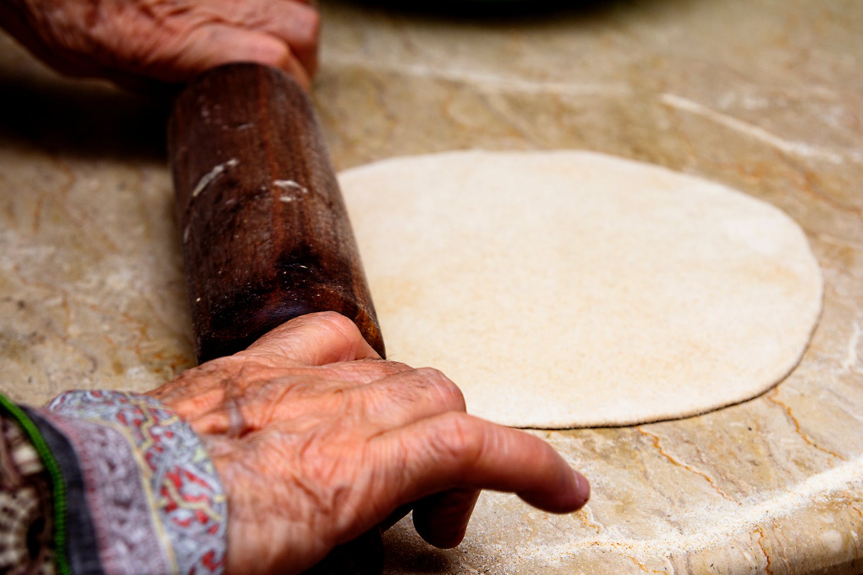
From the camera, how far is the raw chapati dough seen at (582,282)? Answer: 45 cm.
